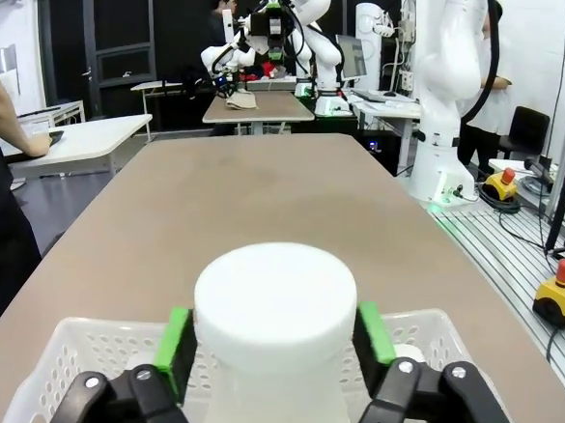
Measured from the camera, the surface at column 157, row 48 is 395 cm away.
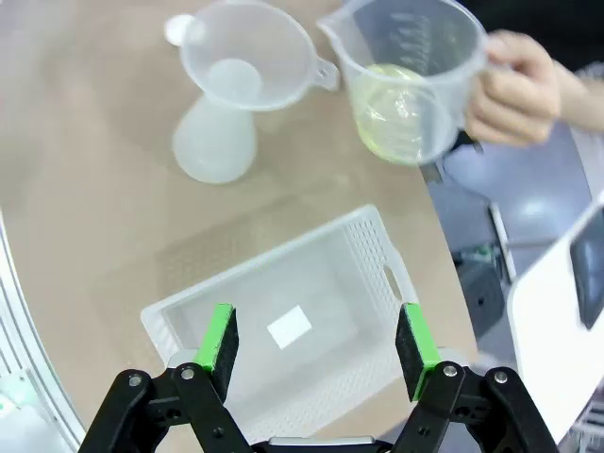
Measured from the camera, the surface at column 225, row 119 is 36 cm away.
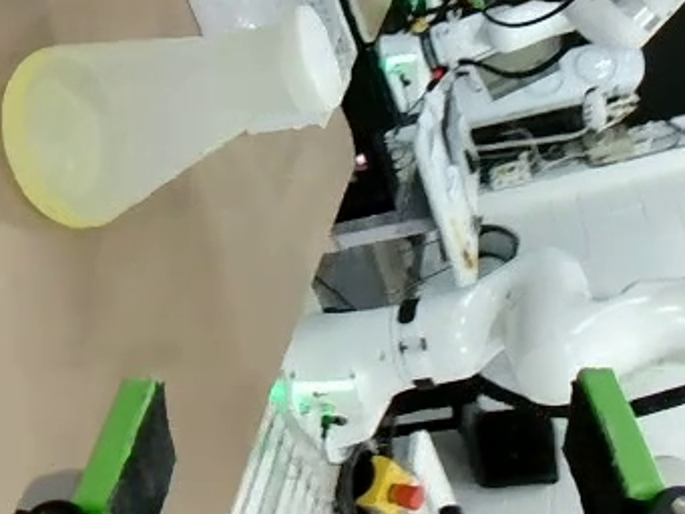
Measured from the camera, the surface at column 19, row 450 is 32 cm away.
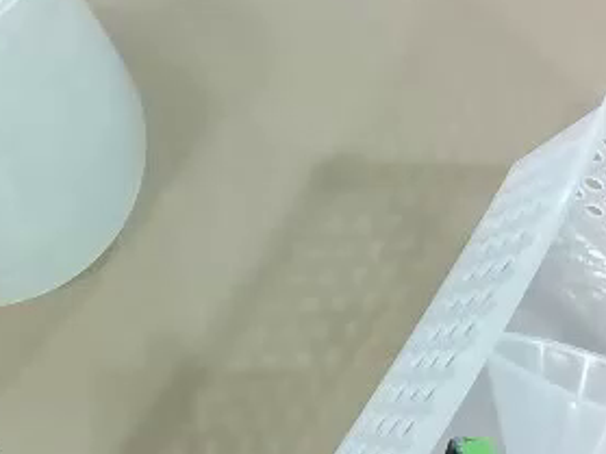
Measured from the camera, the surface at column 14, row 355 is 24 cm away.
